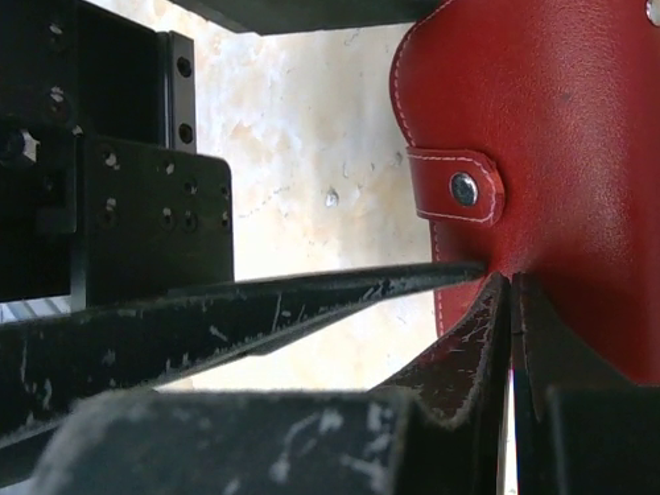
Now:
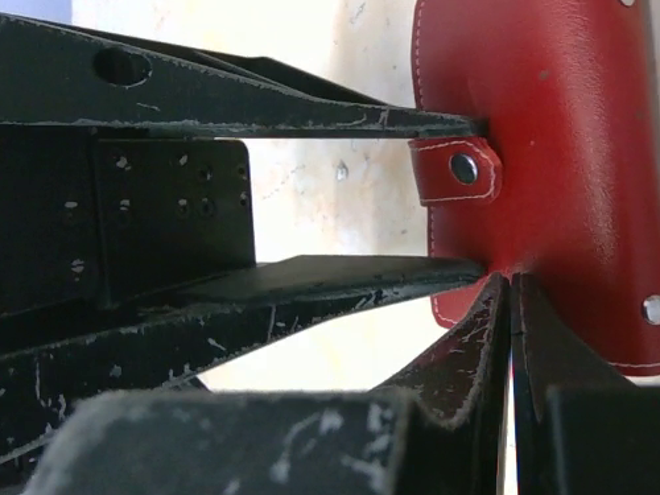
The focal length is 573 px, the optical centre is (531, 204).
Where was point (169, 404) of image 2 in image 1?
on the gripper
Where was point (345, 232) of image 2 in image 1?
[334, 260]
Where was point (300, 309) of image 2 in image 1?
moved
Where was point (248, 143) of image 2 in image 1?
[231, 162]
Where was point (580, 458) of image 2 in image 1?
on the gripper
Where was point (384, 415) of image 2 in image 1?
on the gripper
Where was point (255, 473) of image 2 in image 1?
on the gripper
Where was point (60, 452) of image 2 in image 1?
on the gripper
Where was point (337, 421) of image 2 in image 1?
on the gripper
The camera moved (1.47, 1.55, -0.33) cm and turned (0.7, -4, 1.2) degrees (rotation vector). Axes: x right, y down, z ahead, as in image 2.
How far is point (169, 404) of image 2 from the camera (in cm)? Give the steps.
Match in image 1: it moves with the camera, so can't triangulate
Depth ≈ 3.3 cm
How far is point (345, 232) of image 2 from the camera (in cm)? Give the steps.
Match in image 1: (334, 260)
Lens distortion: small
Without the rotation = (334, 260) rotated by (-0.7, 4, -1.2) degrees = (379, 269)
Shift in y = 269 − 232 = 37 px
Pixels from centre = 269 − 204 = 65 px
Depth = (focal length × move down − pixels from centre × move ahead) / shift = (573 × 1.55 − 65 × (-0.33)) / 37 = (888.15 − (-21.45)) / 37 = 909.6 / 37 = 24.6 cm
